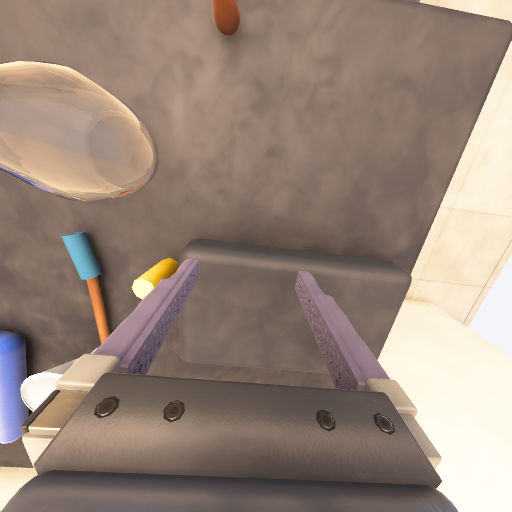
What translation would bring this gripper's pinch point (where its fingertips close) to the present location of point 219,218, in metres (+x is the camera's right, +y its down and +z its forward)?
(-0.037, -0.060, 0.072)

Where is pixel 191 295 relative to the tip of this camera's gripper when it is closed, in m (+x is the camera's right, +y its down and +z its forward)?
(-0.063, 0.027, 0.050)

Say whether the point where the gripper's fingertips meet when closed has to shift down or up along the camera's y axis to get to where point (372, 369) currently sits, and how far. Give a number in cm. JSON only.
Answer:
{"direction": "down", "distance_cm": 2.9}

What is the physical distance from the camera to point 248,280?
21.2 cm

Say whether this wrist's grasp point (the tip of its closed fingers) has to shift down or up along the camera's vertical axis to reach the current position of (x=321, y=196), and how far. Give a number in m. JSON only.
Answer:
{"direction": "up", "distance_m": 0.084}

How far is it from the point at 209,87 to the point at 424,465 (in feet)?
0.889

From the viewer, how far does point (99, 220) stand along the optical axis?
0.778 ft

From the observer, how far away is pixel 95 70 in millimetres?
189

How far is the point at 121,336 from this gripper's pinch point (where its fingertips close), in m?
0.101

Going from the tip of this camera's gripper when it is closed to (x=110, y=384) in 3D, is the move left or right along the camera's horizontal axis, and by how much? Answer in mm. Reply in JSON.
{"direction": "left", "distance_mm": 31}

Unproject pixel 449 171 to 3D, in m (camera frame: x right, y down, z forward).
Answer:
(0.217, -0.095, 0.226)

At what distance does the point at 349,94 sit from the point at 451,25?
10.0cm

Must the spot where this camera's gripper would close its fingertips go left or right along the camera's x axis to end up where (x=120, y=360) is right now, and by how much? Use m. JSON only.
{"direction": "left", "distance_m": 0.040}

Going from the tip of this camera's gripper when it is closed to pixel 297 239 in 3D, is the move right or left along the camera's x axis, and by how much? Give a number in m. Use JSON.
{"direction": "right", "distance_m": 0.058}

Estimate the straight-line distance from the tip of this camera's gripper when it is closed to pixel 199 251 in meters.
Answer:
0.067

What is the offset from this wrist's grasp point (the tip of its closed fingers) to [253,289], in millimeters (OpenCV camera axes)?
(4, 21, 49)

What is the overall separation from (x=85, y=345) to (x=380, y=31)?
51.2cm

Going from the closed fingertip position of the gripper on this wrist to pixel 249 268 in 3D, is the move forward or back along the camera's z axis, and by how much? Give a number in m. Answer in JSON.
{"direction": "forward", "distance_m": 0.040}

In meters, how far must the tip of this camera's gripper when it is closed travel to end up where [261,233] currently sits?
0.091

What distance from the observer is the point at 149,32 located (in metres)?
0.181
